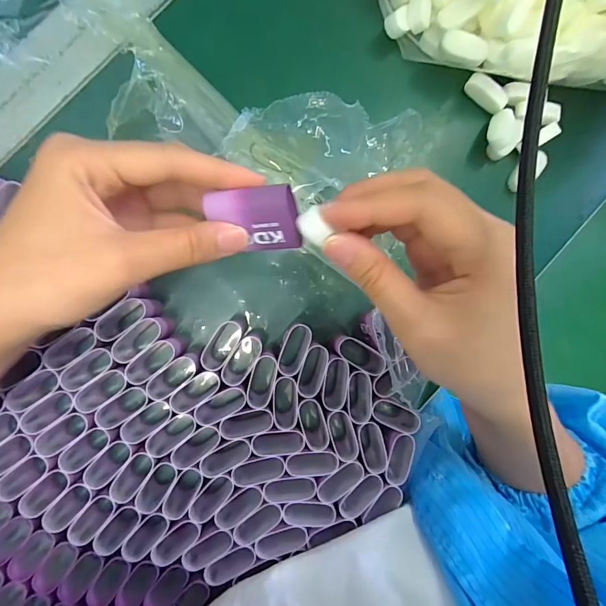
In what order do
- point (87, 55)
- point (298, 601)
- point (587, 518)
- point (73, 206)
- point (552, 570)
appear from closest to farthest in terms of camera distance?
point (73, 206), point (552, 570), point (298, 601), point (587, 518), point (87, 55)

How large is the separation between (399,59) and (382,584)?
0.354 m

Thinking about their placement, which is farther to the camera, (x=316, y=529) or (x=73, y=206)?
(x=316, y=529)

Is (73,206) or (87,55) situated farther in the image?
(87,55)

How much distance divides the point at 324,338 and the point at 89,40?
27.6 cm

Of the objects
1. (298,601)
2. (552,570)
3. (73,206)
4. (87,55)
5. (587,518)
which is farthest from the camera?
(87,55)

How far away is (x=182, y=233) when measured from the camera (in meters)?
0.175

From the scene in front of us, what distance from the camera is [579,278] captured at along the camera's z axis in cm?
124.0

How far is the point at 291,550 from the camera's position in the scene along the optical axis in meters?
0.257

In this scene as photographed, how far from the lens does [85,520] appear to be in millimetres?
262

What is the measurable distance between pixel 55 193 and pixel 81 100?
7.04 inches

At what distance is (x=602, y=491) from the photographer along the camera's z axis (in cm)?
24.8

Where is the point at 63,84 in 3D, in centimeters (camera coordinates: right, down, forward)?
(-17.2, -15.7, 28.2)

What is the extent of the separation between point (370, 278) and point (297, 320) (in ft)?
0.424

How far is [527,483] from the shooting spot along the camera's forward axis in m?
0.266

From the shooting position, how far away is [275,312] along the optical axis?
299 millimetres

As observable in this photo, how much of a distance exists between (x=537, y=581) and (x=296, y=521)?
0.446 ft

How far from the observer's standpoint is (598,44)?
0.262m

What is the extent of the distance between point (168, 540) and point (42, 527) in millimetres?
77

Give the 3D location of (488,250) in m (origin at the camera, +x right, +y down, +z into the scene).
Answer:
(0.074, -0.021, 0.156)

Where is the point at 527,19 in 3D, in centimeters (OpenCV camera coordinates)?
(15.1, -19.1, 26.4)

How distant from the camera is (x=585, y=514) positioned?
244 millimetres

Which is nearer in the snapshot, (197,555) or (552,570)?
(552,570)
